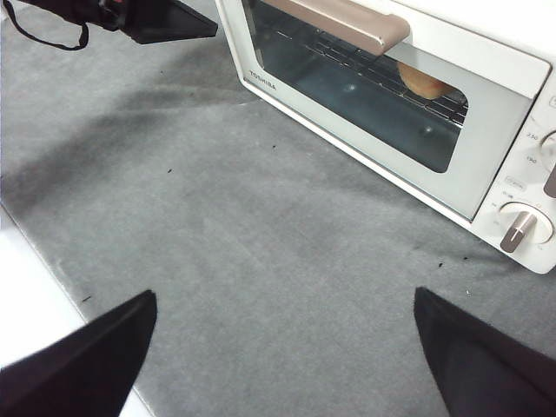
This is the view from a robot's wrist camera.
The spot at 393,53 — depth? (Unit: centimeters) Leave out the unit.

26.3

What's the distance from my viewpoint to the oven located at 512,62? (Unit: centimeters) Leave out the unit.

20.5

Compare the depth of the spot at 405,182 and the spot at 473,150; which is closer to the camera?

spot at 473,150

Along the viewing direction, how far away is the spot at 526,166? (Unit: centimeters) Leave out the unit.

24.4

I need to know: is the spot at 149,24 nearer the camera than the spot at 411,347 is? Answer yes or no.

no

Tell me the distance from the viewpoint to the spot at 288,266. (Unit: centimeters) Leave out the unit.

37.1

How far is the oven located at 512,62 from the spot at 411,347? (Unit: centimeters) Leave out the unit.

22.2

